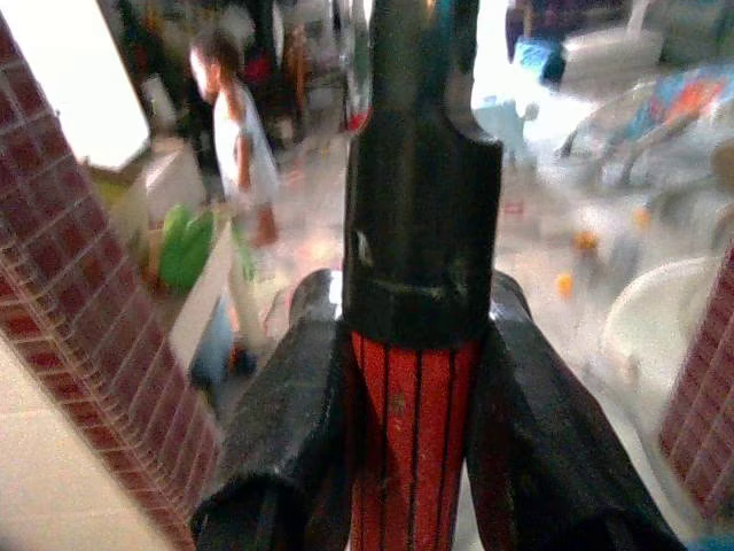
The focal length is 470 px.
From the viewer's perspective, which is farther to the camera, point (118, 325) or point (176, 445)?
point (176, 445)

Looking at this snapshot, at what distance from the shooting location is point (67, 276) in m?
0.510

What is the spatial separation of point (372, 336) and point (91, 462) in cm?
72.2

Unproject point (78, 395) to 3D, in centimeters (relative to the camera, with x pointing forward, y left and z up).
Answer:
(54.0, 34.0, -14.2)

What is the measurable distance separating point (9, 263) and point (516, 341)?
0.512 metres

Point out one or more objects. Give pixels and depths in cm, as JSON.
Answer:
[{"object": "red broom handle", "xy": [413, 436], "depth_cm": 7.4}]

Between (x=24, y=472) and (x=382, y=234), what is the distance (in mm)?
814

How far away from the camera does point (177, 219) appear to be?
113.0 cm

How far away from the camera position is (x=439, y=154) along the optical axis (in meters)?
0.062

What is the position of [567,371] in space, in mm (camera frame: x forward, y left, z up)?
(66, -28, -14)

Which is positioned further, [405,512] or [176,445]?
[176,445]

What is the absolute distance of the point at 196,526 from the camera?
5.7 centimetres

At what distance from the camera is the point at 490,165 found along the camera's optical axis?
0.065 metres

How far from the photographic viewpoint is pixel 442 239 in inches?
2.53

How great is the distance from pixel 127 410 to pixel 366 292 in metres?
0.630

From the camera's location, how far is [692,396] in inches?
32.03

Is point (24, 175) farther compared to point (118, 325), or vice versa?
point (118, 325)

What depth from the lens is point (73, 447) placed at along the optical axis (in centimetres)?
61.3
